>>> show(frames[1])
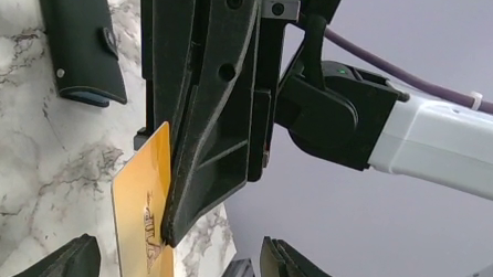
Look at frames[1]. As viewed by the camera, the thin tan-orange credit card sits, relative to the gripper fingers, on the left.
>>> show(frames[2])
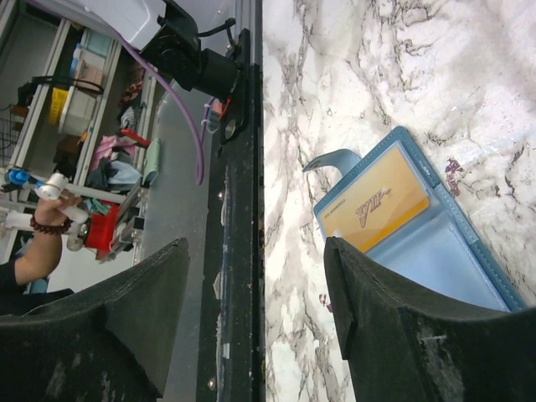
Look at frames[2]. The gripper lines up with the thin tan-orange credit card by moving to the right.
